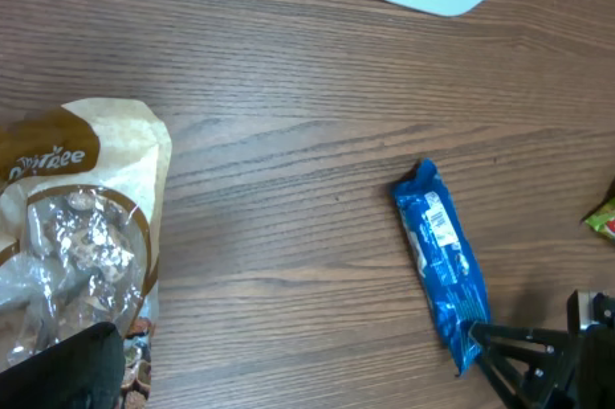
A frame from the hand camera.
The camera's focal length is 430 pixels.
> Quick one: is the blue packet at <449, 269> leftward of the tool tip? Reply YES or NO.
NO
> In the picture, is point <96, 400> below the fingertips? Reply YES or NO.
YES
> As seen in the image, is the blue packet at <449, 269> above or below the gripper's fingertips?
above
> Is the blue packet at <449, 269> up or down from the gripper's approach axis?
down
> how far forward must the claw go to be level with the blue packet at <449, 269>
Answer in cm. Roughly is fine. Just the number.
24
